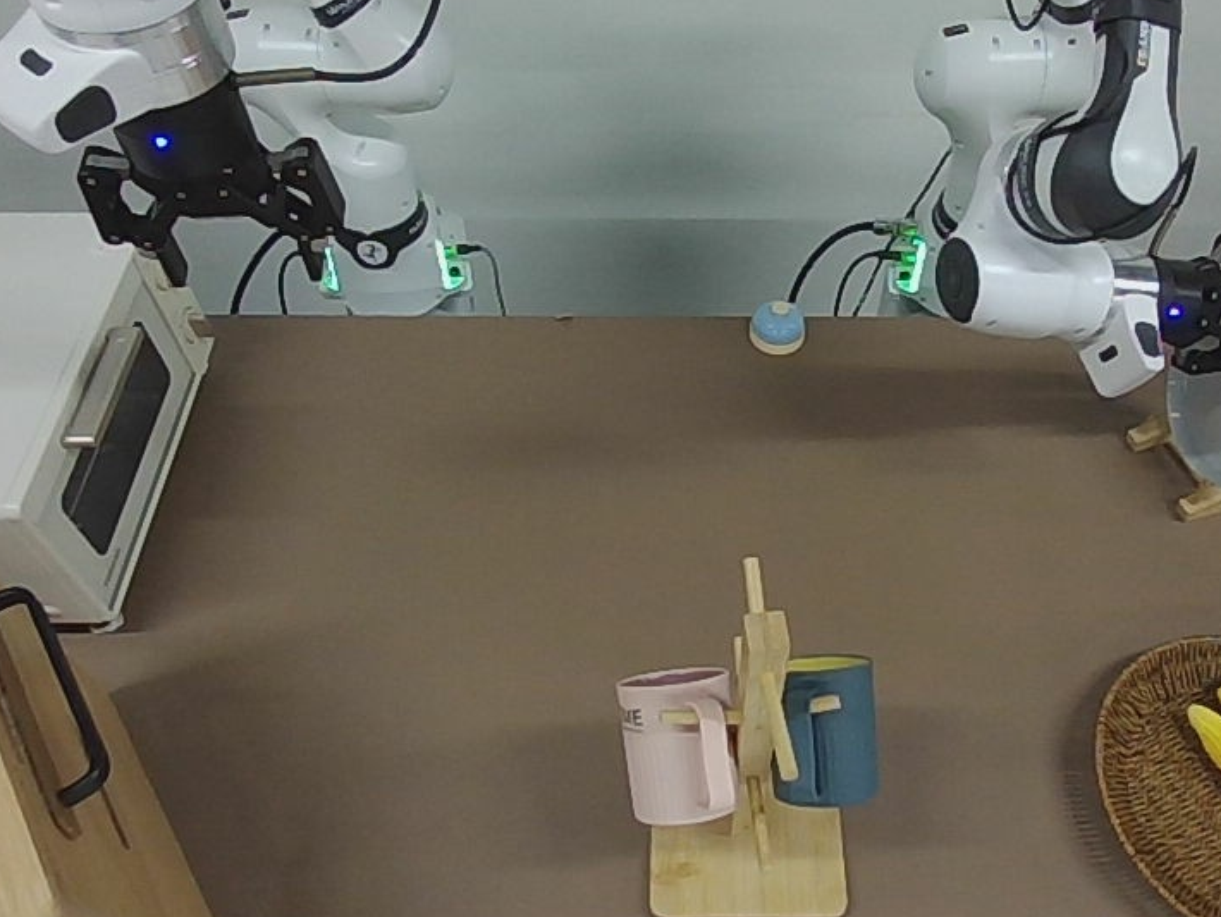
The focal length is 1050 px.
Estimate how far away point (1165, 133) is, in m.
0.79
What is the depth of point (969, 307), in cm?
88.4
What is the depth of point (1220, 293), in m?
0.95
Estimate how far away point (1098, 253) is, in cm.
90.1
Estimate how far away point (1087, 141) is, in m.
0.79
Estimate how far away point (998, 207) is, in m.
0.88
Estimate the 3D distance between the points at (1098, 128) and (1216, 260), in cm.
25.0
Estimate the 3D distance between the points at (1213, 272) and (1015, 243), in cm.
21.7
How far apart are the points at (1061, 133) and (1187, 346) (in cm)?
28.4
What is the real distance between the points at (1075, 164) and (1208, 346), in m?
0.31
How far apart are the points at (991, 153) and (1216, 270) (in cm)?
24.0
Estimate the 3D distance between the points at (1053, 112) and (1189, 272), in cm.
35.9
